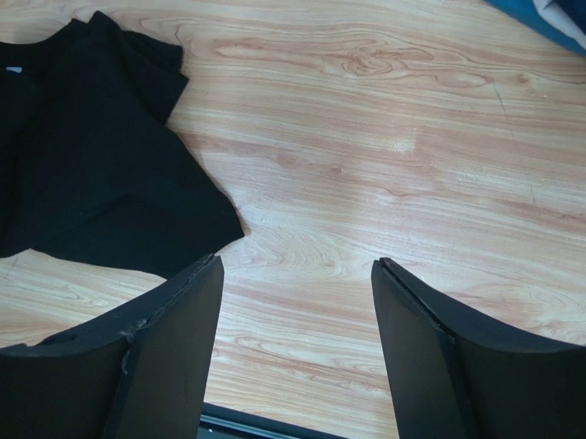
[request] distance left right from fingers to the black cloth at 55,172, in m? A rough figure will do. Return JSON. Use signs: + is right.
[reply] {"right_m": -0.25}
